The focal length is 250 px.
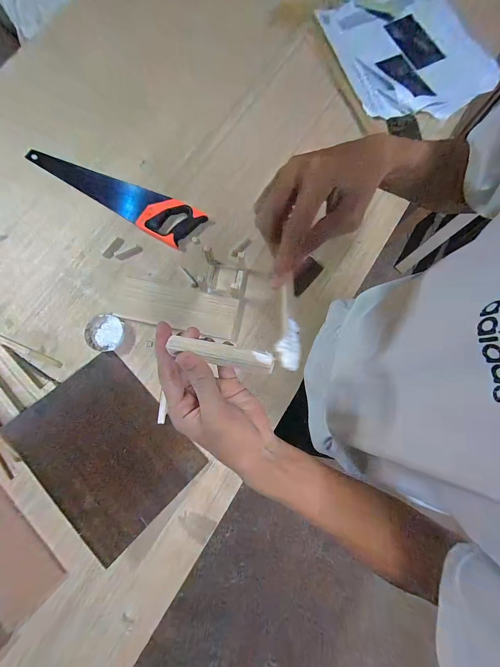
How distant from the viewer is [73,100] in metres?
0.623

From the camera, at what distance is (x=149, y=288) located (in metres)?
0.601

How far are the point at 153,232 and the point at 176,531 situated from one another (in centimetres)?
68.2

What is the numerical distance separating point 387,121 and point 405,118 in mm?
46

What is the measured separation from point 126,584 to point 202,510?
19.1cm

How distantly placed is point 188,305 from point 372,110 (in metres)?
0.757

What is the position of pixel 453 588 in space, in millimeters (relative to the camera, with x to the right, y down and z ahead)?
(184, 231, 223)

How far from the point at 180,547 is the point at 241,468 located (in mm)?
470

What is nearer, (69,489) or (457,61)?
(69,489)

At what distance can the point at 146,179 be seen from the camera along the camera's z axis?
761mm

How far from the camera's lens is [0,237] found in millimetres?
637

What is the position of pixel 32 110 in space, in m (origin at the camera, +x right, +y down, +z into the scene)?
(-0.552, -0.567, 0.627)

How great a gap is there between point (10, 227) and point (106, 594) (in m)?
0.876

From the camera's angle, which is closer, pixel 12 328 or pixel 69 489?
pixel 69 489

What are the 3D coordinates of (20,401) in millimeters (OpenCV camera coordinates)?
(-510, 151, 546)

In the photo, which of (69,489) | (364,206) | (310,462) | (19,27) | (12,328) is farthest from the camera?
(19,27)

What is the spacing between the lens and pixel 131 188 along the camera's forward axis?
0.636 meters

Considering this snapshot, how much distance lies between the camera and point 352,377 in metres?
0.349

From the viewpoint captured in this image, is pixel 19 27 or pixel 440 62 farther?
pixel 19 27

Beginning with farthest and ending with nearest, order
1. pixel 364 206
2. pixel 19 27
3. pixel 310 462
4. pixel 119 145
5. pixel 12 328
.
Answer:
pixel 19 27
pixel 119 145
pixel 12 328
pixel 310 462
pixel 364 206

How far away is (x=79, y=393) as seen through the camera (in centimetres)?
55.2

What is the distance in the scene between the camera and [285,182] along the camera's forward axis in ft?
0.678

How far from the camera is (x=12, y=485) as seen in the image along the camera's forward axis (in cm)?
51.4
